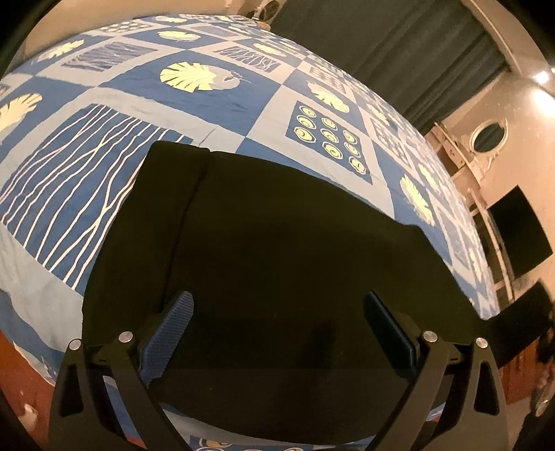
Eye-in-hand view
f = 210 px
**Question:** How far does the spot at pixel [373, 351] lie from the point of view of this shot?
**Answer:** 128 millimeters.

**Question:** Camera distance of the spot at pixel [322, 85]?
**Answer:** 498 millimeters.

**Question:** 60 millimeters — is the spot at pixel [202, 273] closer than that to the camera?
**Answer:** No.

